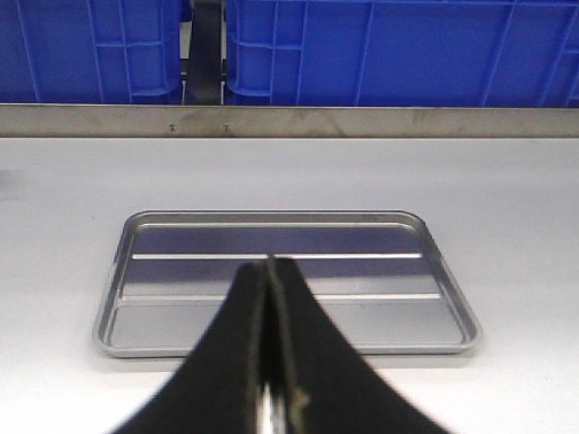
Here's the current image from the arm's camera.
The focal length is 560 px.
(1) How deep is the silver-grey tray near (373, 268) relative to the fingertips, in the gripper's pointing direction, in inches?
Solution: ~9.9 inches
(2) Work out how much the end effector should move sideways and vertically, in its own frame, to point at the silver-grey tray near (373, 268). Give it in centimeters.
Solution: Right by 8.2 centimeters, then down by 15.2 centimeters
